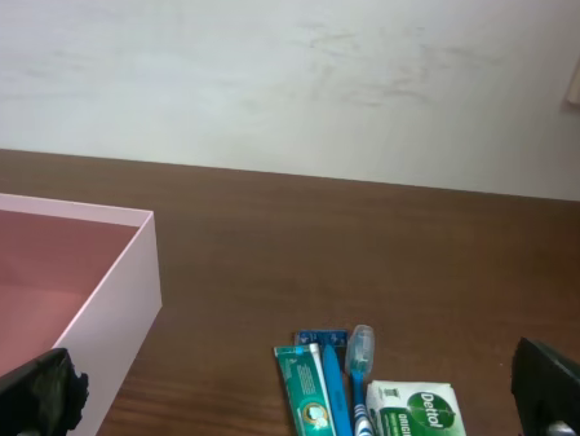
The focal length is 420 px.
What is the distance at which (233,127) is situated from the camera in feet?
1.994

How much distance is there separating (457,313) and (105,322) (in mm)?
299

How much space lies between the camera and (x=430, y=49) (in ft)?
1.804

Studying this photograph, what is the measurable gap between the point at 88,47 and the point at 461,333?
0.572 metres

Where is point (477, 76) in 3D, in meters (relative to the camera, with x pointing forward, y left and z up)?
(0.564, -0.250, 0.188)

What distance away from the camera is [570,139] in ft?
1.970

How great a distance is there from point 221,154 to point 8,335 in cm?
38.5

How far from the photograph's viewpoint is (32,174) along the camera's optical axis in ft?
1.848

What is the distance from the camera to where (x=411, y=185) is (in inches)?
25.14

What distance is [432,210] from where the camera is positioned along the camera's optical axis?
57.3 cm

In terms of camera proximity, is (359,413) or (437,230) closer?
(359,413)

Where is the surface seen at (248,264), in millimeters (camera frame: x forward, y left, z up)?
(424, 42, -47)

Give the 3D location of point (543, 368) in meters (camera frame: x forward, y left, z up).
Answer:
(0.084, -0.050, -0.030)

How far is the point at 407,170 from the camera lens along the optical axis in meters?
0.632

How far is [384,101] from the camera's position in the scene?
583 millimetres

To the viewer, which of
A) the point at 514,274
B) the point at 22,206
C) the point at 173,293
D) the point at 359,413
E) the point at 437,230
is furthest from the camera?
the point at 437,230

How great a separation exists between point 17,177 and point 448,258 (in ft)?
1.835

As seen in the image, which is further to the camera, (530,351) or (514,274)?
(514,274)

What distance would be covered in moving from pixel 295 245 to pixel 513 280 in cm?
23.1

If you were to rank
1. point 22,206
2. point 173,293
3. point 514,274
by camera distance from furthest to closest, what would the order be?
point 514,274, point 173,293, point 22,206

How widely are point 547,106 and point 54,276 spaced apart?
0.631 meters

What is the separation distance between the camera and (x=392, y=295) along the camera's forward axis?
1.315 ft

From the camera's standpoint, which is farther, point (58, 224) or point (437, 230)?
point (437, 230)
